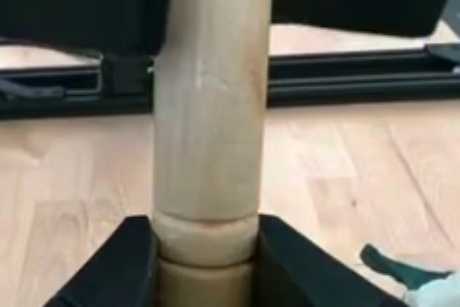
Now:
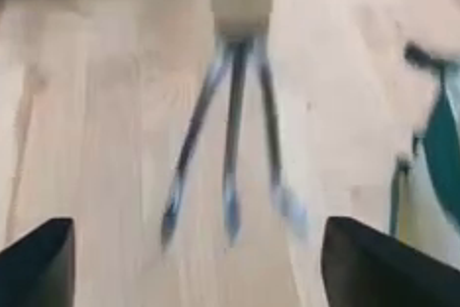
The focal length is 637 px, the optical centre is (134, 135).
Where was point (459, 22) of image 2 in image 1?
[414, 206]
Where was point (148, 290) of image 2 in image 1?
out of view
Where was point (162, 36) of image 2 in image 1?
[115, 186]
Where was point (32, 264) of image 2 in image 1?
on the gripper
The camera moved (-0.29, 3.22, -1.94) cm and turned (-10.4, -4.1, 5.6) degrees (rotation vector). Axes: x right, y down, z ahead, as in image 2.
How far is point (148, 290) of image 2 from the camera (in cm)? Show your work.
Match in image 1: out of view, so can't triangulate
Depth ≈ 40.3 cm
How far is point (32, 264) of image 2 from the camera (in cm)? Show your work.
Match in image 1: it moves with the camera, so can't triangulate
Depth ≈ 8.5 cm
